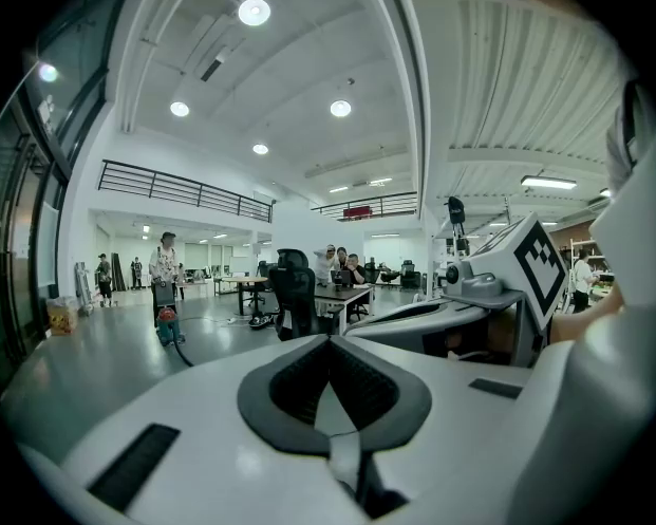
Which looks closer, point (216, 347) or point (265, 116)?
point (216, 347)

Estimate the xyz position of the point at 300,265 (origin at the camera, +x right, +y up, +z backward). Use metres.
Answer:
(-0.226, -0.026, -1.300)

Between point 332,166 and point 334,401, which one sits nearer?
point 334,401

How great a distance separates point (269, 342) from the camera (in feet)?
6.748

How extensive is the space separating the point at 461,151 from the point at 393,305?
358.6 cm

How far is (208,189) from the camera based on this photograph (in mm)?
4443

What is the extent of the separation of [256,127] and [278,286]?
6.255 m

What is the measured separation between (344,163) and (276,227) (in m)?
4.492

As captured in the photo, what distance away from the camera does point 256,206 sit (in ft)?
20.196

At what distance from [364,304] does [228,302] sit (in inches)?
143.34

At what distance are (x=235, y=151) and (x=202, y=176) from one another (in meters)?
1.804

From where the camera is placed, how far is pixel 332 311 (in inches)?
56.36

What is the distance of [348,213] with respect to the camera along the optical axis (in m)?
6.871

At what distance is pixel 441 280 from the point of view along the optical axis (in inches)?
77.83

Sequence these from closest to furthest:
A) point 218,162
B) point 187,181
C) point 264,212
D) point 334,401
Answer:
1. point 334,401
2. point 187,181
3. point 218,162
4. point 264,212

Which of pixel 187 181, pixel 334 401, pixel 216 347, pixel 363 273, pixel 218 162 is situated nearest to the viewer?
pixel 334 401

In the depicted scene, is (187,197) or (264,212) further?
(264,212)

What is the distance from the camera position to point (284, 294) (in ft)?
4.544

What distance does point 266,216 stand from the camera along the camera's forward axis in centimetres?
694.1

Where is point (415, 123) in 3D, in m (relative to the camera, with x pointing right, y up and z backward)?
(1.050, 1.655, -1.380)

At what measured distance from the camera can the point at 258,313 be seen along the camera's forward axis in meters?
2.670

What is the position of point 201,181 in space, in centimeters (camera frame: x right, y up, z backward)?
(-430.1, 273.9, -419.1)

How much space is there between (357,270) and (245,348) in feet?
7.045
